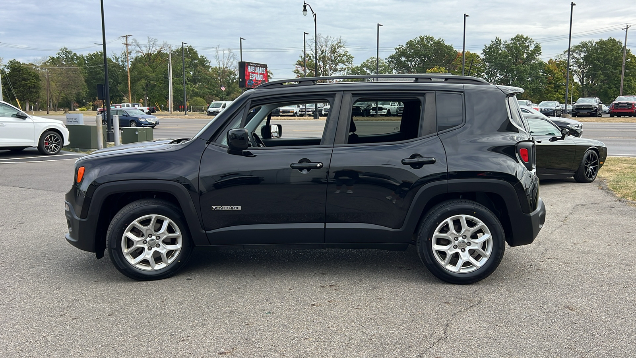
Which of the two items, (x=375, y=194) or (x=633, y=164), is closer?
(x=375, y=194)

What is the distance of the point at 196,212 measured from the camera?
14.5 feet

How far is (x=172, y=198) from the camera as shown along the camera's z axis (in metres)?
4.54

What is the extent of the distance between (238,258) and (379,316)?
6.41 feet

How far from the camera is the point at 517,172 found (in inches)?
171

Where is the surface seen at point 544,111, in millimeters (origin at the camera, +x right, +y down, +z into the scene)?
(20770, -6134, 45906)

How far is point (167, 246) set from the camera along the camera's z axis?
4520 mm

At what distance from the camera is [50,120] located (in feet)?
51.2

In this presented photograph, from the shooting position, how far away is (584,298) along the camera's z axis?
4.07m

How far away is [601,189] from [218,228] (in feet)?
24.9

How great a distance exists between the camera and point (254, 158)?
4414 millimetres

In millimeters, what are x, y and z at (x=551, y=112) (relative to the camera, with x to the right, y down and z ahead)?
(21483, -6115, 46031)

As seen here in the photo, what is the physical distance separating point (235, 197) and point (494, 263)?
2.34 metres

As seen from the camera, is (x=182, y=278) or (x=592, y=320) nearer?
(x=592, y=320)

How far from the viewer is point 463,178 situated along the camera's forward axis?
4320mm

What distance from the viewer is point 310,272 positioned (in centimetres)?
477

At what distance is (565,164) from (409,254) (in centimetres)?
580

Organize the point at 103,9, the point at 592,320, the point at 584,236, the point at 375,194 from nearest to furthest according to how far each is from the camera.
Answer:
the point at 592,320 → the point at 375,194 → the point at 584,236 → the point at 103,9

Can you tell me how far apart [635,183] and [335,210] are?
758 centimetres

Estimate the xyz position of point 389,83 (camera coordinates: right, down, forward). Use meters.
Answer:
(0.65, -0.87, 4.56)

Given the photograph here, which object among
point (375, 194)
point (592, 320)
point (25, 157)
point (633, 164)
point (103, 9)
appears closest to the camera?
point (592, 320)

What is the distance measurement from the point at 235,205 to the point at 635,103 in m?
44.5
